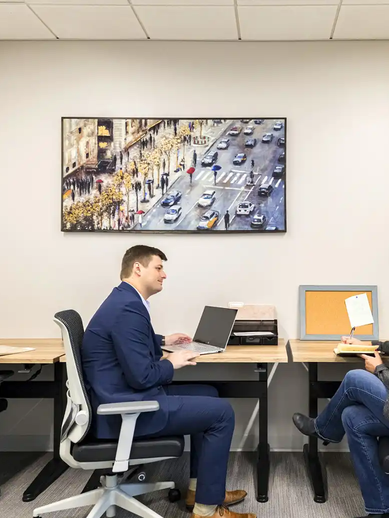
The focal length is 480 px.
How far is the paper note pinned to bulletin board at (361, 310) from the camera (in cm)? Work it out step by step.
Opposite edges: (354, 295), (362, 326)
Physical size ≈ 20.1 cm
Size in the image = √((362 - 354)² + (326 - 295)²) = 32 px
Distance from the camera = focal length · physical size / size in the image = 480 · 20.1 / 32 = 301.5 cm
